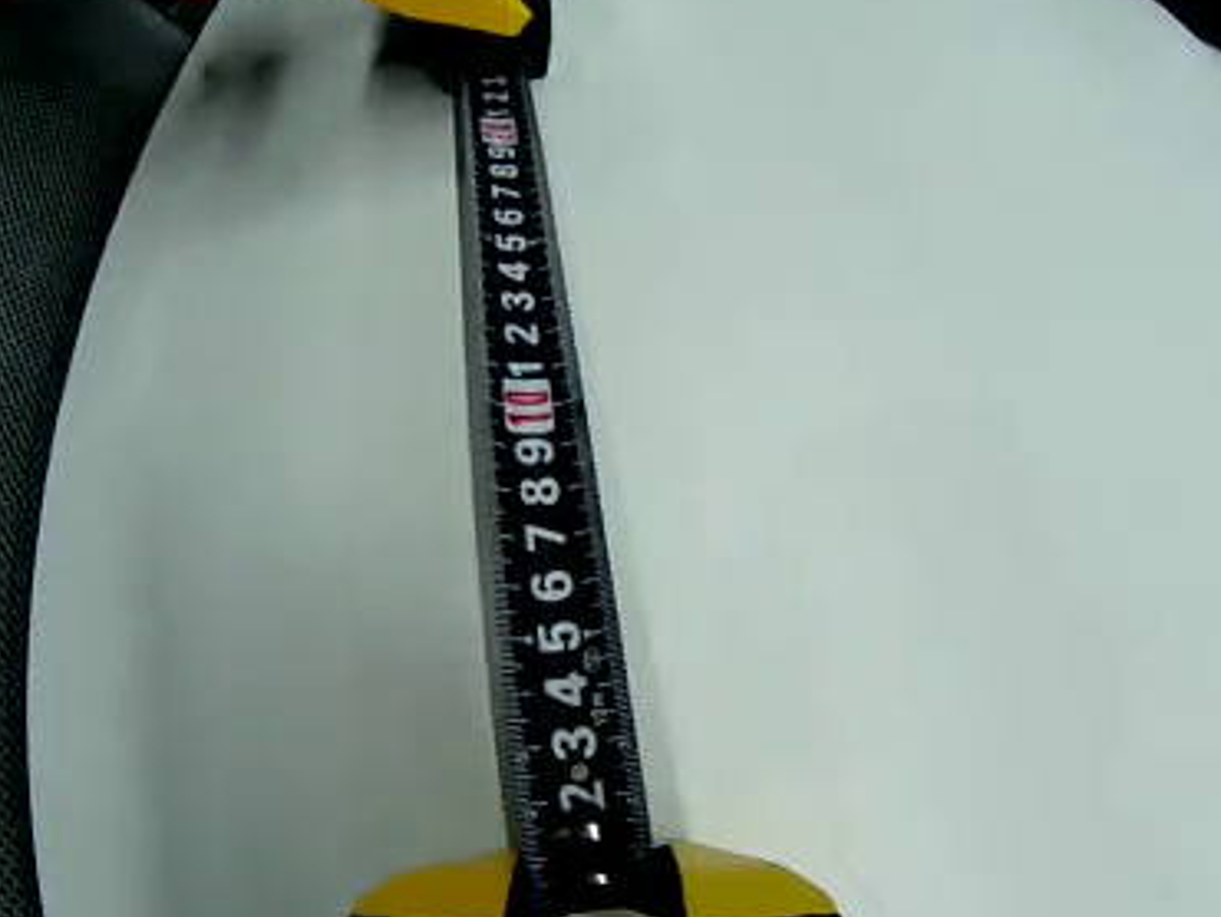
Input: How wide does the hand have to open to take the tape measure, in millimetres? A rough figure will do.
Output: 23 mm.
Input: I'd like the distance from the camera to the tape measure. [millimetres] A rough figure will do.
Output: 122 mm.
